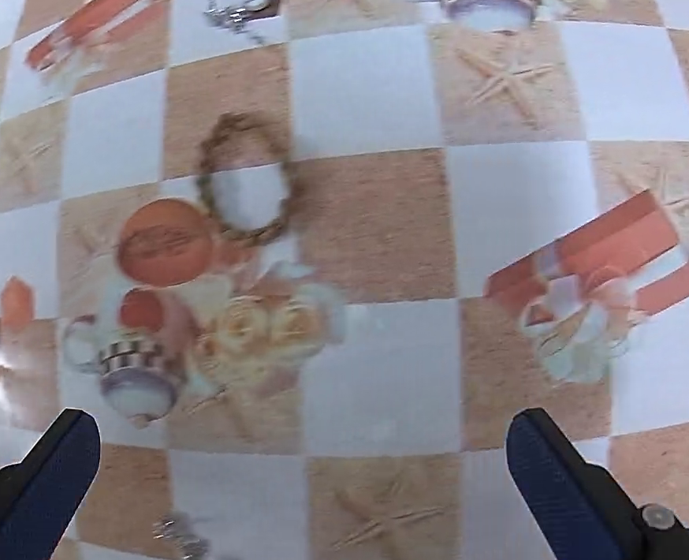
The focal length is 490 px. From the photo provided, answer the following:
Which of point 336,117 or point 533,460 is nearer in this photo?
point 533,460

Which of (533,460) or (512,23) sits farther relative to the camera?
(512,23)

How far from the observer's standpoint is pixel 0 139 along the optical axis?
242 mm

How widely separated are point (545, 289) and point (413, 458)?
0.089 metres

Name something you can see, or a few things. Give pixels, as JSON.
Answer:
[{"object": "braided bracelet", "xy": [246, 182]}]

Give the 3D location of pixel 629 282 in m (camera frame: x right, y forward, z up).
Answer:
(0.123, 0.184, -0.001)

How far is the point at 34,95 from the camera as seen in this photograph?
0.240 meters

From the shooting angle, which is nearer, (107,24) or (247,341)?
(247,341)

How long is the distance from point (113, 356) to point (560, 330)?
8.03 inches

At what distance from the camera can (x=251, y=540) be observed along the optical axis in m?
0.198

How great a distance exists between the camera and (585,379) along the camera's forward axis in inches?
7.23

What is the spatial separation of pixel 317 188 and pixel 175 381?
4.25 inches

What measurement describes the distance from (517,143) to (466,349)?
0.090m

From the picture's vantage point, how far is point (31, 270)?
0.750ft

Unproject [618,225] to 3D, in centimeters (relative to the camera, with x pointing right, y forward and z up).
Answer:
(12.0, 18.7, 2.3)

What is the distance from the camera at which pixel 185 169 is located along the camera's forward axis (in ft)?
0.715

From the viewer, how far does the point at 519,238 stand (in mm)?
193

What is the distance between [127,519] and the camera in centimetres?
20.8
